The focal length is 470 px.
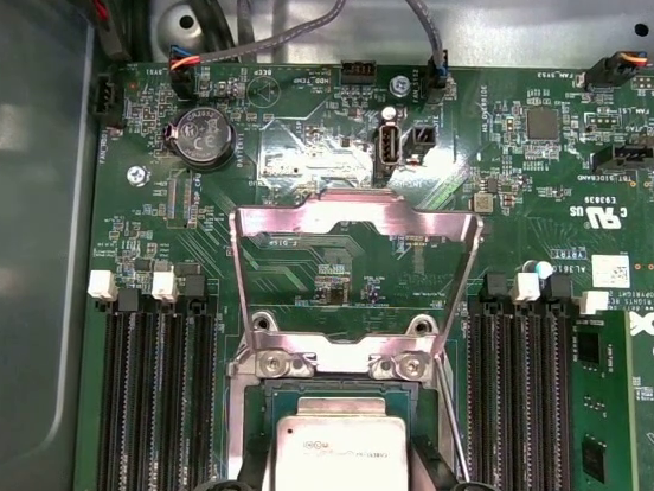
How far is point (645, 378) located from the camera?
162 millimetres

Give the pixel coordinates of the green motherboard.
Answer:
(226, 263)

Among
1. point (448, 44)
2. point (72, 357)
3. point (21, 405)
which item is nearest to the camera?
point (21, 405)

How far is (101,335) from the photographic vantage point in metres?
0.159

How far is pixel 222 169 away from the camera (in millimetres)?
170

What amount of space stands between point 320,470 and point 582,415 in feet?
0.281

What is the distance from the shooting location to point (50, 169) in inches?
5.72

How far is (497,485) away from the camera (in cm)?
15.4

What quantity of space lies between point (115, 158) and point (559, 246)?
0.535 feet

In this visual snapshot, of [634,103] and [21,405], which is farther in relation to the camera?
[634,103]

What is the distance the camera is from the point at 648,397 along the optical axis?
0.161m

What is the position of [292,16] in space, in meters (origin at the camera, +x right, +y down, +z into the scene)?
(-0.014, -0.094, 0.193)

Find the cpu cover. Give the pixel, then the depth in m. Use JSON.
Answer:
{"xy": [356, 218], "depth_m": 0.111}

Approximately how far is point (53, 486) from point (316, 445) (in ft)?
0.284

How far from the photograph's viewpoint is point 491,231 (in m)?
0.166

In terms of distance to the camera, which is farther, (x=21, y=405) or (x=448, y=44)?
(x=448, y=44)

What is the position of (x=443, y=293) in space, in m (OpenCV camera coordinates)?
(0.041, 0.017, 0.165)

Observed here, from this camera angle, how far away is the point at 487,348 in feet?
0.523

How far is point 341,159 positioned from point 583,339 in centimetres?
10.0
